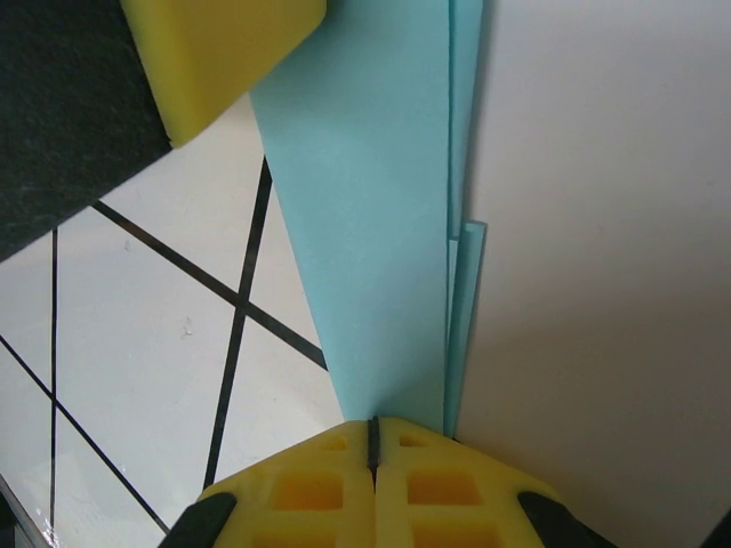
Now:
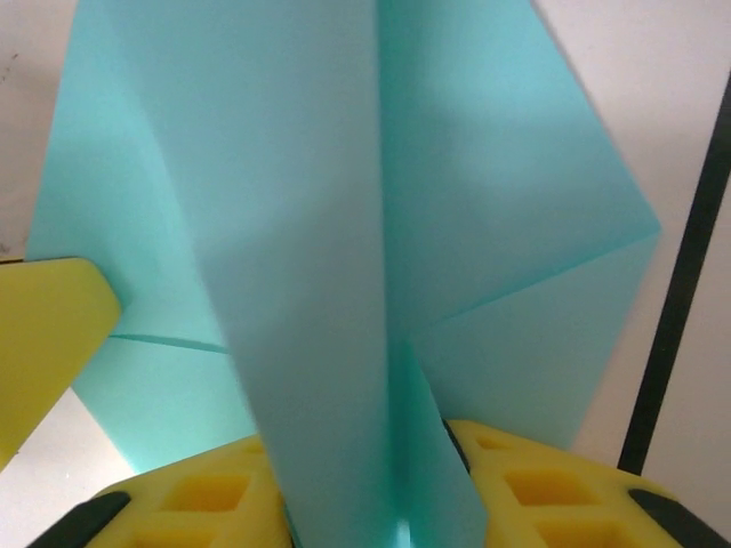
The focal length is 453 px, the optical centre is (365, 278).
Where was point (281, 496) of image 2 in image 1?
on the gripper
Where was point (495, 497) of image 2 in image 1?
on the gripper
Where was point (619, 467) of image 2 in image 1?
on the gripper
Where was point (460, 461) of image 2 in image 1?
on the gripper
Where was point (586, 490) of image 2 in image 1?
on the gripper
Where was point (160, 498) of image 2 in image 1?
on the gripper
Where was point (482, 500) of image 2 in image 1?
on the gripper
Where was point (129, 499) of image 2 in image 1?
on the gripper
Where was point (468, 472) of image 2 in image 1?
on the gripper
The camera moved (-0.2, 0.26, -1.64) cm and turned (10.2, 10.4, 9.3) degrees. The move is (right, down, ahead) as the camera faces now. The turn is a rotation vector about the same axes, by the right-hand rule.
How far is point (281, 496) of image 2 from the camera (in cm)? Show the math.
Match in image 1: it moves with the camera, so can't triangulate
Depth ≈ 6.6 cm
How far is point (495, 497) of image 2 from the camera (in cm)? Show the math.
Match in image 1: it moves with the camera, so can't triangulate
Depth ≈ 6.2 cm
